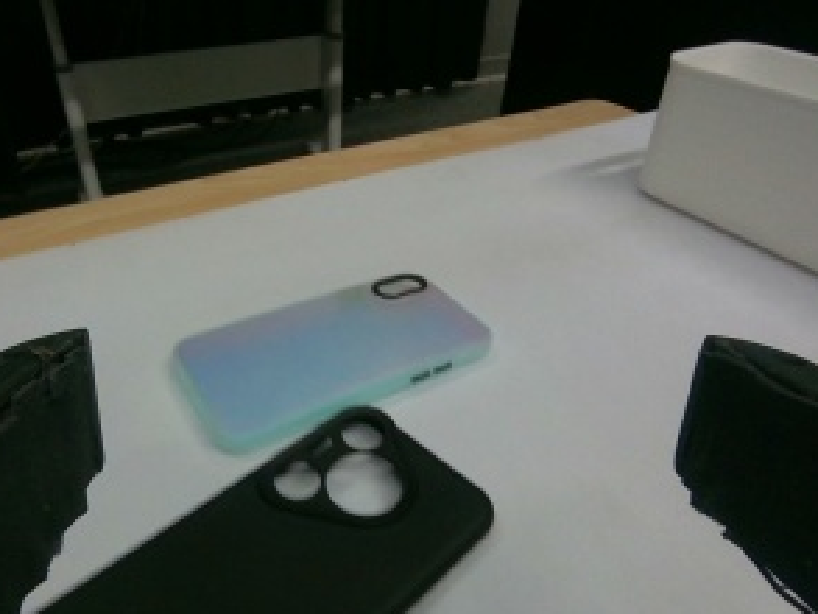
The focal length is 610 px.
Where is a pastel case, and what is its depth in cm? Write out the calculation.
Location: (333, 358)
Edge pixels: (190, 405), (463, 307)
Size in the image = sqrt((463 - 190)^2 + (405 - 307)^2) = 290 px
Physical size: about 14.8 cm
Depth = focal length * physical size / size in the image = 610 * 14.8 / 290 = 31.1 cm
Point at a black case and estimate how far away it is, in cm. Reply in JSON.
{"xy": [300, 556], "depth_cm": 20.5}
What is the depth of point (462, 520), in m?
0.22
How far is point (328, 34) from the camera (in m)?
1.71
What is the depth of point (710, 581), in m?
0.21
